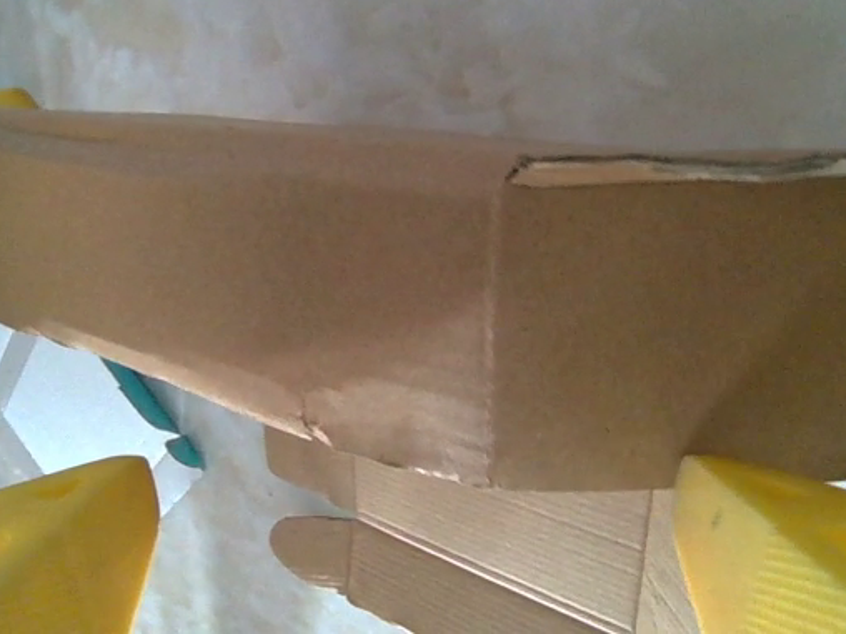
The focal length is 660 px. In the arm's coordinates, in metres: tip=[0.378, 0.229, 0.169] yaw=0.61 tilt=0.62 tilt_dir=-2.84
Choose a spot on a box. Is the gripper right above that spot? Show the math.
Box: pixel (498, 313)
Going straight down, the gripper lands at: (427, 477)
Offset right in the image ~ 0.010 m
Offset up in the image ~ 0.027 m
Image right, in the arm's axes = (cos(yaw), sin(yaw)) = (cos(0.61), sin(0.61)) = (0.820, 0.573)
Image up, in the arm's axes = (-sin(yaw), cos(yaw)) = (-0.573, 0.820)
Move = offset right * image right + offset up * image up = 0.010 * (0.820, 0.573) + 0.027 * (-0.573, 0.820) = (-0.007, 0.028) m
Target = tip + move = (0.378, 0.229) + (-0.007, 0.028) = (0.371, 0.257) m
Length of the move = sqrt((-0.007)**2 + 0.028**2) = 0.029 m
Lined up (within 0.02 m)? 0.029 >= 0.02, so no
